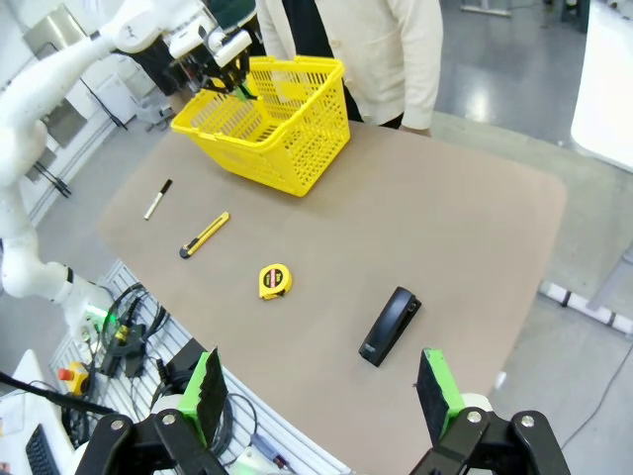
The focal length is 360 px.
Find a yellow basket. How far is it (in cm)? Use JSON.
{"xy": [280, 139], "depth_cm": 57.1}
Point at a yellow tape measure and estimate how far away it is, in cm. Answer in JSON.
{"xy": [275, 279], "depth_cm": 63.2}
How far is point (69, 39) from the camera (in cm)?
293.3
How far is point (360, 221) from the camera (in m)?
0.656
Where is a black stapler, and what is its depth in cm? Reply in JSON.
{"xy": [403, 304], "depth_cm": 49.0}
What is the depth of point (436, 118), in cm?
202.4
